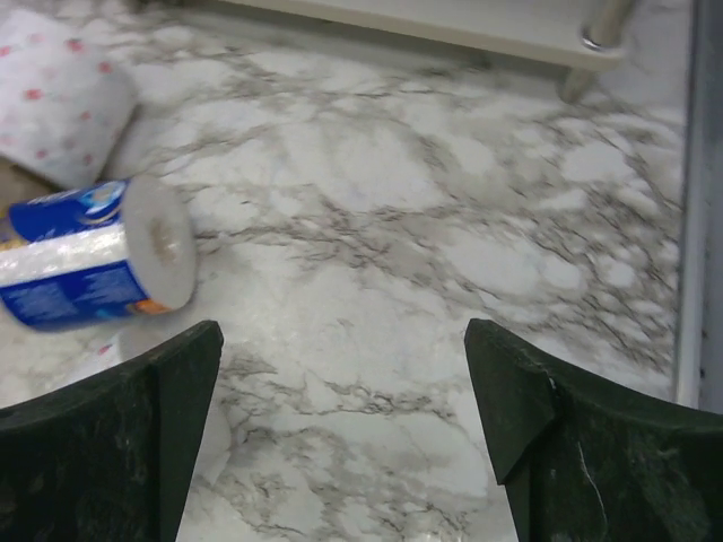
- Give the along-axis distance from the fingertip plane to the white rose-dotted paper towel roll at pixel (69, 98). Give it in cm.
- 25.8 centimetres forward.
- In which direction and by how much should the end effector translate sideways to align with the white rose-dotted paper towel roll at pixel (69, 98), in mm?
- Roughly 227 millimetres to the left for the white rose-dotted paper towel roll at pixel (69, 98).
